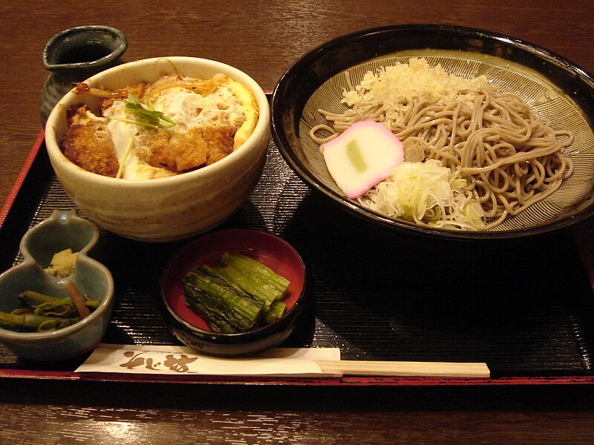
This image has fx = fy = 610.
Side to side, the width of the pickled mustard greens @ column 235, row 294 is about 0.06 m.
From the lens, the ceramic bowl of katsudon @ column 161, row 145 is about 0.37 m away.
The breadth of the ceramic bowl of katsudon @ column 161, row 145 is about 0.13 m.
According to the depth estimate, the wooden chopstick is 0.34 m from the camera.
